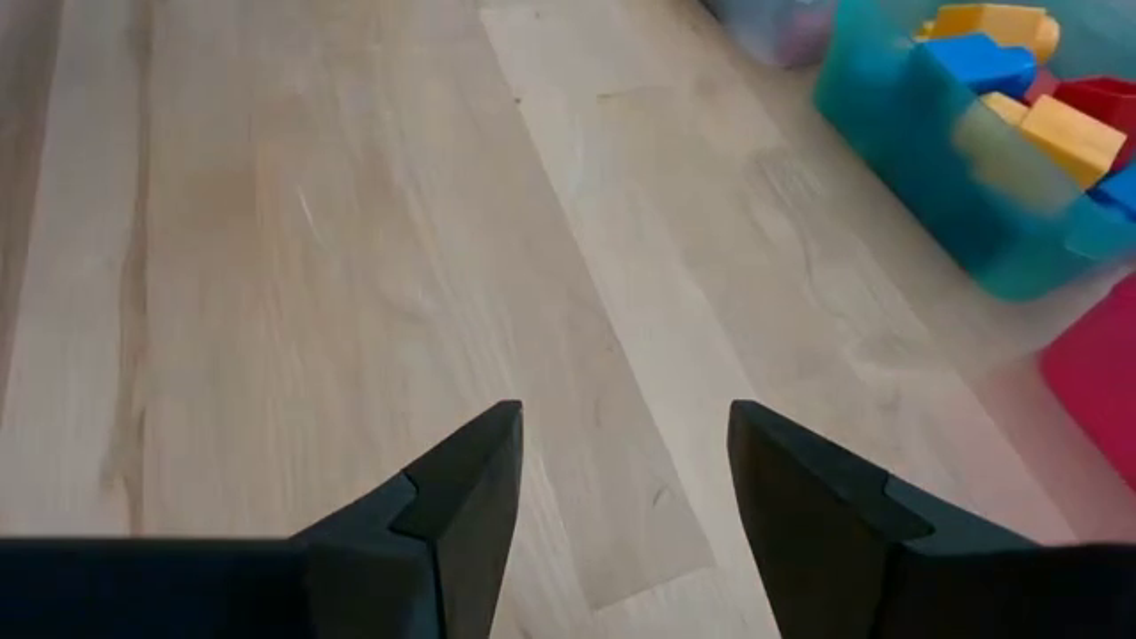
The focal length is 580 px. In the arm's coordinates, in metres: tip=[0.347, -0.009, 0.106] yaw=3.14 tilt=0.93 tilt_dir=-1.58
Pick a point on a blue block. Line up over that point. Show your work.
Blue block: pixel (991, 68)
Where the gripper would land: (596, 547)
Gap right in the image ≈ 0.184 m
Gap up in the image ≈ 0.198 m
Image right, in the arm's axes = (cos(yaw), sin(yaw)) = (cos(3.14), sin(3.14)) = (-1.000, 0.002)
Image up, in the arm's axes = (-sin(yaw), cos(yaw)) = (-0.002, -1.000)
Move = gap right * image right + gap up * image up = 0.184 * (-1.000, 0.002) + 0.198 * (-0.002, -1.000) = (-0.184, -0.198) m
New position = tip + move = (0.347, -0.009) + (-0.184, -0.198) = (0.163, -0.207) m
Length of the move = sqrt((-0.184)^2 + (-0.198)^2) = 0.270 m
Lined up before moving (within 0.02 m)? 0.270 >= 0.02, so no
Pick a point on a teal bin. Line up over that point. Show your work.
Teal bin: pixel (1000, 205)
Where the gripper would land: (596, 547)
Gap right in the image ≈ 0.182 m
Gap up in the image ≈ 0.139 m
Image right, in the arm's axes = (cos(yaw), sin(yaw)) = (cos(3.14), sin(3.14)) = (-1.000, 0.002)
Image up, in the arm's axes = (-sin(yaw), cos(yaw)) = (-0.002, -1.000)
Move = gap right * image right + gap up * image up = 0.182 * (-1.000, 0.002) + 0.139 * (-0.002, -1.000) = (-0.182, -0.139) m
New position = tip + move = (0.347, -0.009) + (-0.182, -0.139) = (0.165, -0.148) m
Length of the move = sqrt((-0.182)^2 + (-0.139)^2) = 0.229 m
Lined up before moving (within 0.02 m)? 0.229 >= 0.02, so no
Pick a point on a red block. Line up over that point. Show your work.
Red block: pixel (1103, 96)
Where the gripper would land: (596, 547)
Gap right in the image ≈ 0.235 m
Gap up in the image ≈ 0.187 m
Image right, in the arm's axes = (cos(yaw), sin(yaw)) = (cos(3.14), sin(3.14)) = (-1.000, 0.002)
Image up, in the arm's axes = (-sin(yaw), cos(yaw)) = (-0.002, -1.000)
Move = gap right * image right + gap up * image up = 0.235 * (-1.000, 0.002) + 0.187 * (-0.002, -1.000) = (-0.235, -0.187) m
New position = tip + move = (0.347, -0.009) + (-0.235, -0.187) = (0.112, -0.196) m
Length of the move = sqrt((-0.235)^2 + (-0.187)^2) = 0.300 m
Lined up before moving (within 0.02 m)? 0.300 >= 0.02, so no
